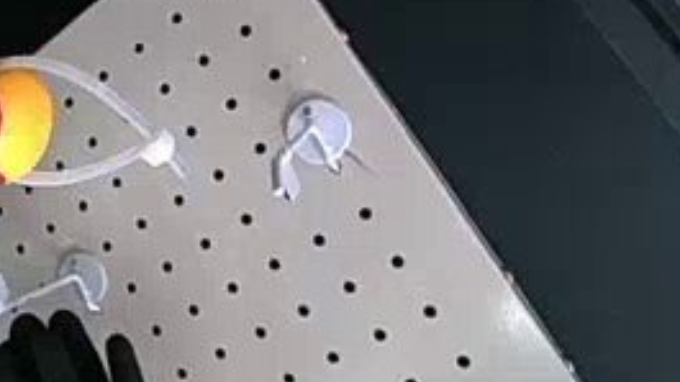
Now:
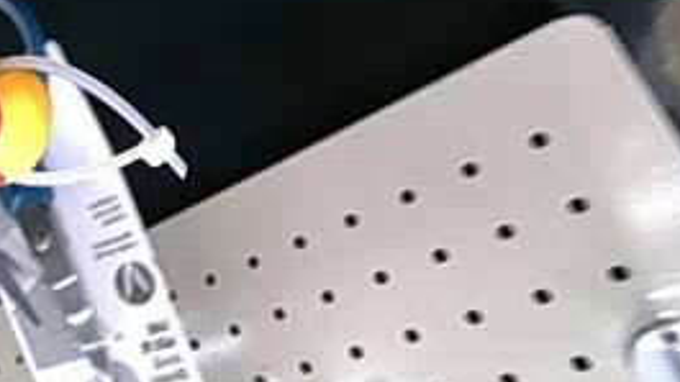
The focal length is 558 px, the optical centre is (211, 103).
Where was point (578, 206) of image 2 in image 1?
[245, 31]
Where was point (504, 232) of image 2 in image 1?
[202, 61]
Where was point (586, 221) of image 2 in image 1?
[252, 42]
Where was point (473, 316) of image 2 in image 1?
[191, 131]
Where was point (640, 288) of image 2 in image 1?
[288, 83]
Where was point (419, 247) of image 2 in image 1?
[151, 85]
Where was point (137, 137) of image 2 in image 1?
out of view
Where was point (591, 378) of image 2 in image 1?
[267, 156]
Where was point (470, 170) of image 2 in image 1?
[177, 18]
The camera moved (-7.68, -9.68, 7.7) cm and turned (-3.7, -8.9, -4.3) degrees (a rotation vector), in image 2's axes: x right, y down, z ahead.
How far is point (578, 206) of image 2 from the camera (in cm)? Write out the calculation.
Match in image 1: (245, 31)
Lens distortion: small
Without the rotation = (245, 31) rotated by (3.7, 8.9, 4.3) degrees = (341, -2)
Shift in x = 341 - 578 = -237 px
Pixels from centre = 341 - 211 = 130 px
Depth = (focal length * move right - pixels from centre * move ahead) / shift = (558 * (-7.68) - 130 * 7.7) / (-237) = (-4285.44 - 1001) / (-237) = -5286.44 / (-237) = 22.3 cm
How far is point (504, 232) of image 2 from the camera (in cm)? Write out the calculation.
Match in image 1: (202, 61)
Lens distortion: small
Without the rotation = (202, 61) rotated by (3.7, 8.9, 4.3) degrees = (294, 27)
Shift in x = 294 - 504 = -210 px
Pixels from centre = 294 - 211 = 83 px
Depth = (focal length * move right - pixels from centre * move ahead) / shift = (558 * (-7.68) - 83 * 7.7) / (-210) = (-4285.44 - 639.1) / (-210) = -4924.54 / (-210) = 23.5 cm
